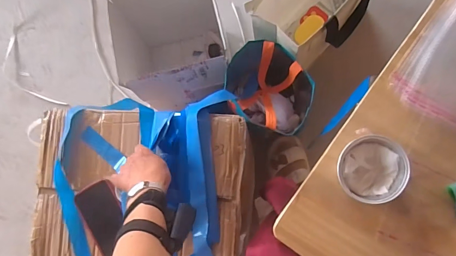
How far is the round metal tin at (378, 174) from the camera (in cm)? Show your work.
Edges: (336, 169), (410, 169)
True size ≈ 9.2 cm
Apparent size = 410 − 336 = 74 px
Focal length ≈ 330 px
Distance from the camera = focal length × true size ÷ apparent size = 330 × 9.2 ÷ 74 = 41.0 cm
